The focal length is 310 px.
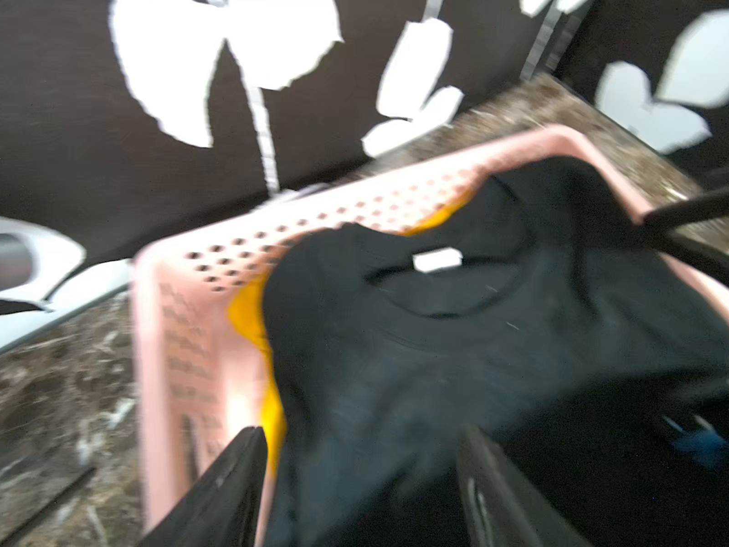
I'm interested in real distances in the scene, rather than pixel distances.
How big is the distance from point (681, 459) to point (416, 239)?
0.193 meters

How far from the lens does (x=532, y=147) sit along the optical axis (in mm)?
238

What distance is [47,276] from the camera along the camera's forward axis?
22.9 cm

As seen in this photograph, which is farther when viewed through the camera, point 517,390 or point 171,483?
point 517,390

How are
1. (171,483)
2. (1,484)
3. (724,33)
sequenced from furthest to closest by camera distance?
(724,33) → (1,484) → (171,483)

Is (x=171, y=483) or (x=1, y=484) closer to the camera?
(x=171, y=483)

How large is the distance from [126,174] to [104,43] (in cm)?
7.8

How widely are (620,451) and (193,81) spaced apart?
1.085 ft

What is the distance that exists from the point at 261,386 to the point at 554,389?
0.648 feet

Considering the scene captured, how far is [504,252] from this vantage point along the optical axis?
225 millimetres

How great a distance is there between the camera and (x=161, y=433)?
0.142 m

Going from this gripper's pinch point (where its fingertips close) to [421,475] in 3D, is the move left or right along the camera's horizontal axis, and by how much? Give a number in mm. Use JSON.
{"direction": "right", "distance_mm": 34}

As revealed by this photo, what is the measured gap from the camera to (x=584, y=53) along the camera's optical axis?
1.394 feet

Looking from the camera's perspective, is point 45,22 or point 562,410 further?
point 562,410

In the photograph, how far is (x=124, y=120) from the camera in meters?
0.184

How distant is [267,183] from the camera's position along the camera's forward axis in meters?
0.286

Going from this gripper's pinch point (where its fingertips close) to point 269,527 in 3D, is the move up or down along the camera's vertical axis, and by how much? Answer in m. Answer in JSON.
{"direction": "down", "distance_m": 0.076}

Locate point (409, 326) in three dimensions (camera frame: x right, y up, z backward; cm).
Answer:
(3.0, -3.3, -20.6)

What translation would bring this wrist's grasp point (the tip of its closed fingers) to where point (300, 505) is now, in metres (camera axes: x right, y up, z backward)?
(-0.033, -0.069, -0.071)

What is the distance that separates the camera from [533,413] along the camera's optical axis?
0.193 m

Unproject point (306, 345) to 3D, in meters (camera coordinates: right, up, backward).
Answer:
(-0.037, -0.042, -0.193)

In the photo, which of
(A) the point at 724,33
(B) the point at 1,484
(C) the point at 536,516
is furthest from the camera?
(A) the point at 724,33

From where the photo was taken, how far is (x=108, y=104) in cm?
17.4

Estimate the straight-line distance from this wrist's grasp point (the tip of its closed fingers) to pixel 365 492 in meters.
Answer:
0.105

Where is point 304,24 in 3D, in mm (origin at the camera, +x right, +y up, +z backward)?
(-41, 157, -202)

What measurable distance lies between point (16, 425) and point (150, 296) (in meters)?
0.160

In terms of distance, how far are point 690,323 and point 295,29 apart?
12.10 inches
